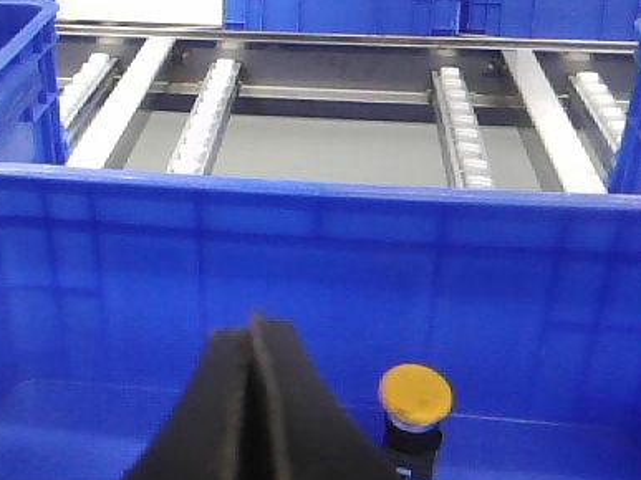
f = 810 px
Operator: Give the depth of pixel (370, 467) relative to the camera. Use cm. Digits only.
Robot: 8.0
Operator: Give the depth of pixel (638, 308) relative to the camera. Use cm. Digits only.
Robot: 49.5
Operator: Give the depth of pixel (158, 115) relative to the camera. Use cm. Digits only.
Robot: 104.3
